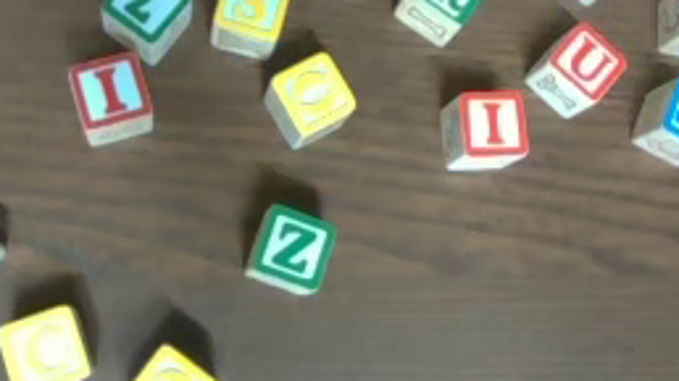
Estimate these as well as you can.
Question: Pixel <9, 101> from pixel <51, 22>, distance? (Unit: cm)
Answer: Around 4.2 centimetres, point to point.

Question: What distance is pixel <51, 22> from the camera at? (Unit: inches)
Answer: It's about 15.3 inches away.

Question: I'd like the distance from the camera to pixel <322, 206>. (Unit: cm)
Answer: The camera is 40.0 centimetres from pixel <322, 206>.

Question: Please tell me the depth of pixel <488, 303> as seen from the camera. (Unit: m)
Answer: That's 0.409 metres.

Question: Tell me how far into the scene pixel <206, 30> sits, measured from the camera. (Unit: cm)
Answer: 40.3 centimetres from the camera.

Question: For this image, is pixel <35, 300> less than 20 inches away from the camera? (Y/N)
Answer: Y

